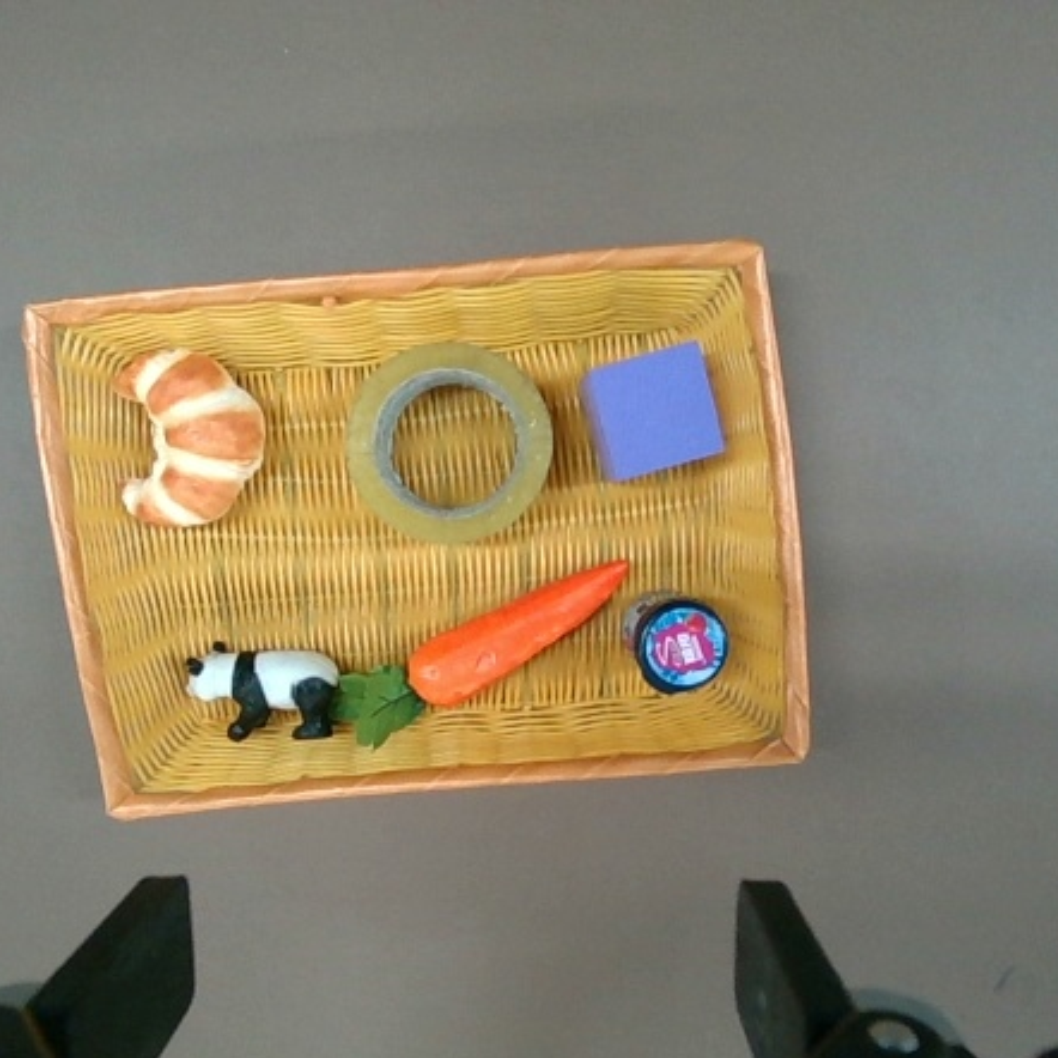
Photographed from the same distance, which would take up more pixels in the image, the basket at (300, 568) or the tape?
The basket
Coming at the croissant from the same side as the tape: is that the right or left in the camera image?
Right
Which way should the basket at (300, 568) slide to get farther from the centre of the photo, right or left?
Left
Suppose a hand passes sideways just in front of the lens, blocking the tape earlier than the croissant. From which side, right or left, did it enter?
Right
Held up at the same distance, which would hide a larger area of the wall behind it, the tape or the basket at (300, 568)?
The basket
